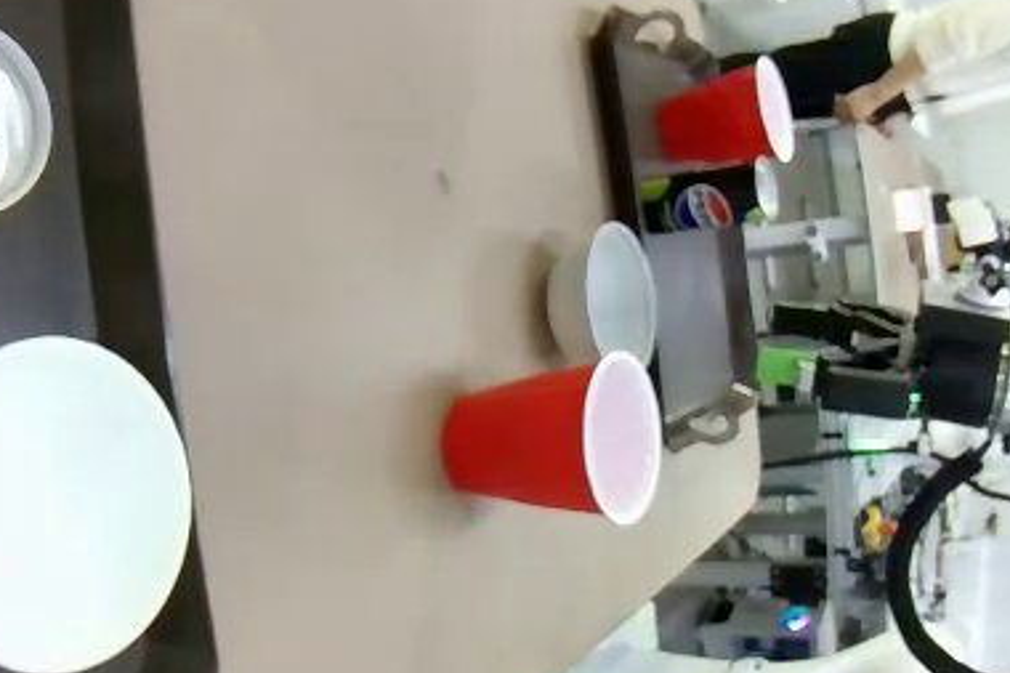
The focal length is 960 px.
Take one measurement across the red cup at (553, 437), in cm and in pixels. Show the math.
Physical span ~ 13.6 cm
Opposite edges: (442, 437), (660, 437)
Span in pixels = 660 - 442 = 218 px
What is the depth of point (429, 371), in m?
0.594
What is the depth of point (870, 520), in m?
2.072
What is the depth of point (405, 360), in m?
0.577
